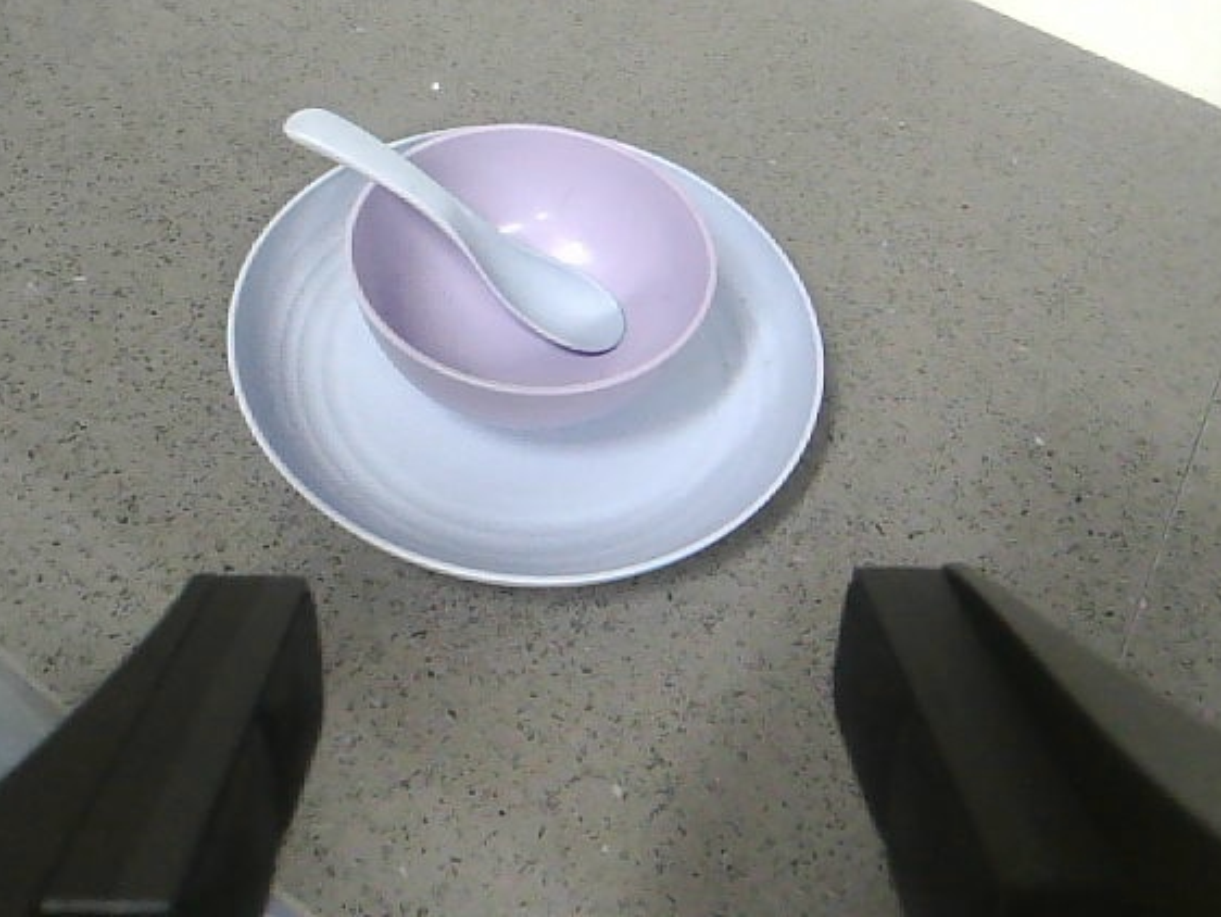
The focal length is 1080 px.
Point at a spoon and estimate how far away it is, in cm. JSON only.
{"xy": [550, 296], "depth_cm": 43.2}
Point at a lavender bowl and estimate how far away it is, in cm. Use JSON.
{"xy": [565, 190], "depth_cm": 44.5}
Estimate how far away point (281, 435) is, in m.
0.383
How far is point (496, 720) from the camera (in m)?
0.339
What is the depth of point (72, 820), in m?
0.075
